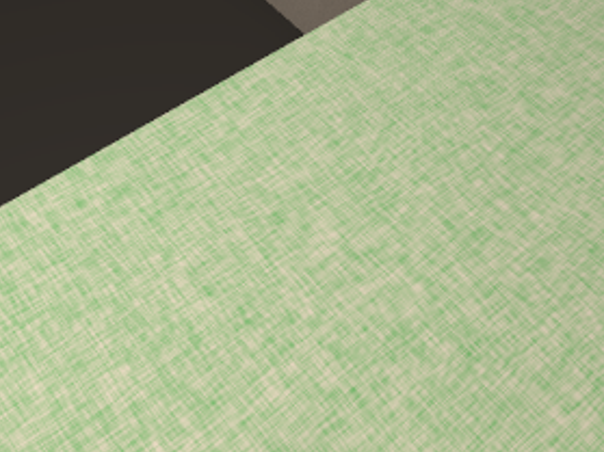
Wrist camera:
**At what distance from the camera does point (356, 241) appear? Measure in millimetres. Roughly is fine. Just the number.**
418

**I'd like to know the distance between point (511, 325) and point (98, 7). Measure in millimetres. Roughly is fine. Just the number.**
1576

**Between point (98, 7) and point (117, 251), which is nearer the lens?**
point (117, 251)

